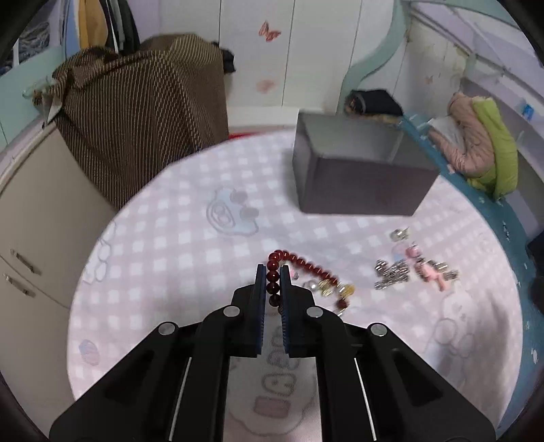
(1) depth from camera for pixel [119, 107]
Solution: It's roughly 400 millimeters from the lens.
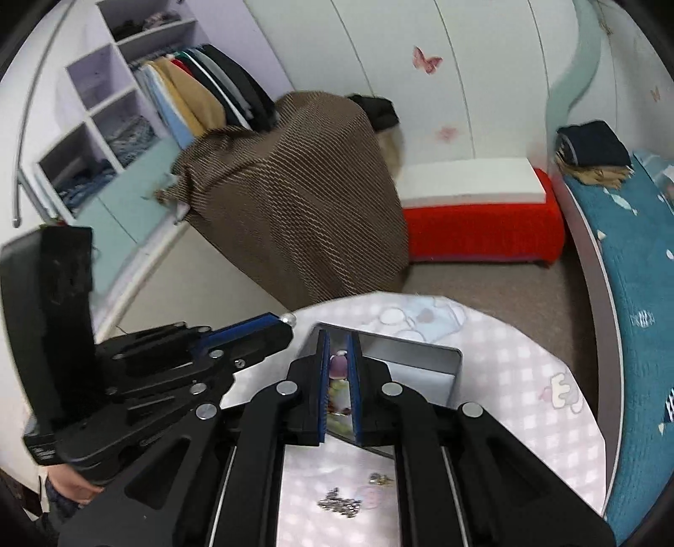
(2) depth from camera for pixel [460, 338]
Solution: It's roughly 247 millimeters from the lens.
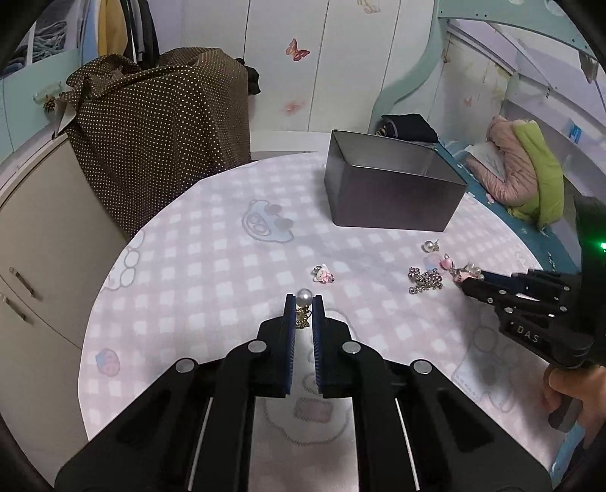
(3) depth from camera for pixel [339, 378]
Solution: It's roughly 68 millimeters from the lens.
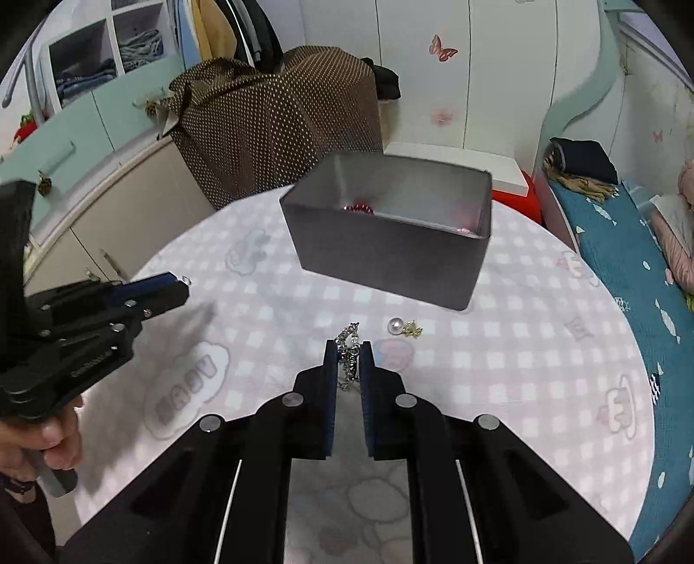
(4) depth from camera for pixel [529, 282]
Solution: It's roughly 189 millimeters from the lens.
